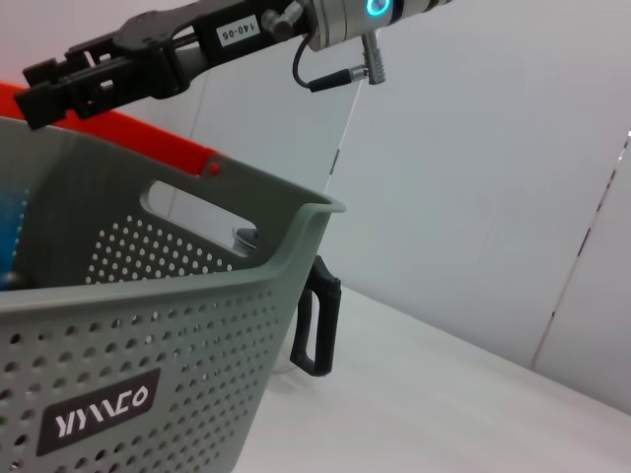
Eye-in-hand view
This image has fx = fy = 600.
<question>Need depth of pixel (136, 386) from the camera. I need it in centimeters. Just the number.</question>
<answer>25.5</answer>
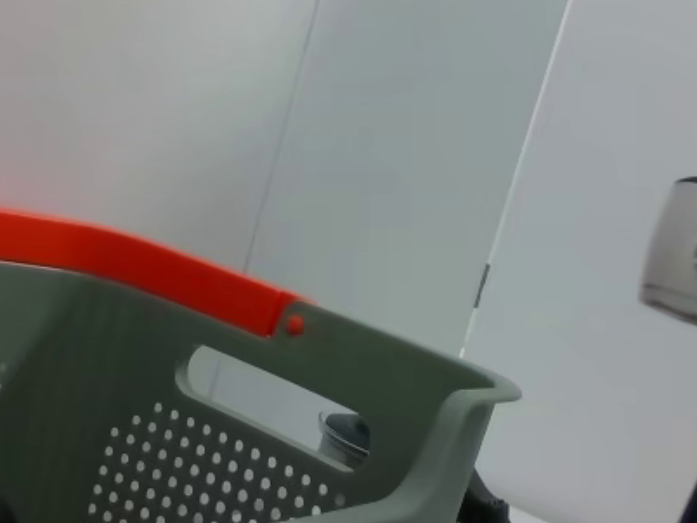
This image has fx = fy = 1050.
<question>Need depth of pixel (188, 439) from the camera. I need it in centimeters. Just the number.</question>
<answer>49.7</answer>
